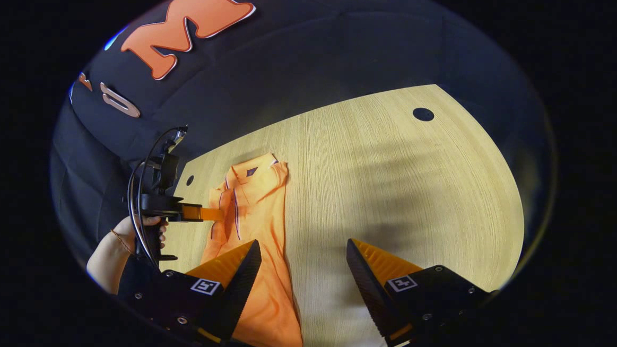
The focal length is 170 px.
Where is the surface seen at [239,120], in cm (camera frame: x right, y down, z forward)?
(-23.0, -20.1, 51.1)

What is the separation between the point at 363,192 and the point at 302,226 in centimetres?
12.8

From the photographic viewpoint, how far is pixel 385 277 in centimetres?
7.8

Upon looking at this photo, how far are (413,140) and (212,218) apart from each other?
47.8 cm

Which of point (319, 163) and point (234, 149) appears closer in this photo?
point (319, 163)

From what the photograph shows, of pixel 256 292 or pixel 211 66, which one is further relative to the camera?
pixel 211 66

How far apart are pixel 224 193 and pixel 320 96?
0.408 meters

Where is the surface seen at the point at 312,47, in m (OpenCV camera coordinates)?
(0.014, -0.318, 0.280)

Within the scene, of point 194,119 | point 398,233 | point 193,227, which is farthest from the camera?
point 194,119

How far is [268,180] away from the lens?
35.1 cm

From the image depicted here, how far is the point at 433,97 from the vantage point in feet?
1.081

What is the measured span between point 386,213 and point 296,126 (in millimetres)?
363

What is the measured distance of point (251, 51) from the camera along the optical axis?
27.6cm

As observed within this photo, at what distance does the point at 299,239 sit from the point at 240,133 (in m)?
0.481

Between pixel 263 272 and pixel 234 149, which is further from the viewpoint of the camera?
pixel 234 149

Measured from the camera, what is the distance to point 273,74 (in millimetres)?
356

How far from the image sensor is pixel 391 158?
0.297 metres

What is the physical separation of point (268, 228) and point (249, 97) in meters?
0.396

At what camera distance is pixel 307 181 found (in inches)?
13.73

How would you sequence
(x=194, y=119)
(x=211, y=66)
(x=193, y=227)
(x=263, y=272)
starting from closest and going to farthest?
(x=263, y=272), (x=211, y=66), (x=193, y=227), (x=194, y=119)

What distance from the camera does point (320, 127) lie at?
1.428 ft

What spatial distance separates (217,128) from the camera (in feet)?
1.742

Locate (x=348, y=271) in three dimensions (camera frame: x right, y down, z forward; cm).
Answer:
(6.3, 16.7, 21.3)
